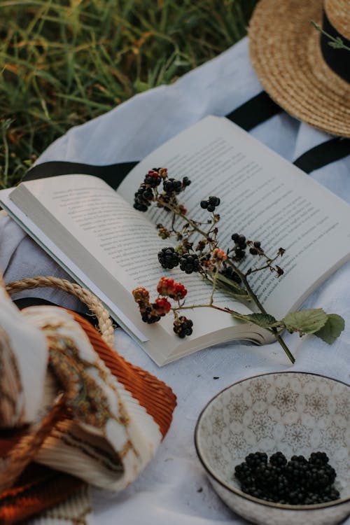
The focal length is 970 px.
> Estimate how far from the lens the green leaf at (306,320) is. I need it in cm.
82.2 centimeters
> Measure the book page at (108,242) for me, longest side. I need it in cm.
22.4 centimeters
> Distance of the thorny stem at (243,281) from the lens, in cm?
86.6 centimeters
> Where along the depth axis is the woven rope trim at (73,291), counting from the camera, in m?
0.830 meters
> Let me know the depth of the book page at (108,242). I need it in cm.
87.0 centimeters
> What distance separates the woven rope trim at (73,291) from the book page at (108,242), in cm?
6.5 centimeters
